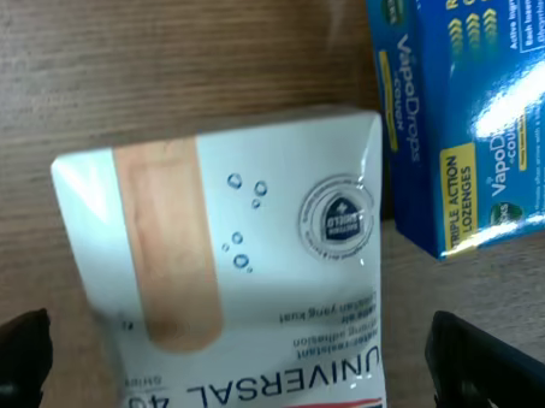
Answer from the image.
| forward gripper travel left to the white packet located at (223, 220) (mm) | 11 |
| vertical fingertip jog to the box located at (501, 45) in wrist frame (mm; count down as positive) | -62 |
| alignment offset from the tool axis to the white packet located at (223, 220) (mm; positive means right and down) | [-4, -25] |
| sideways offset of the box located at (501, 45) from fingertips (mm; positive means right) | +69 |
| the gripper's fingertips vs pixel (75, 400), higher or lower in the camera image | higher |
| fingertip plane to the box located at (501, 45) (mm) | 38 |
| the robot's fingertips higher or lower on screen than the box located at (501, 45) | lower |
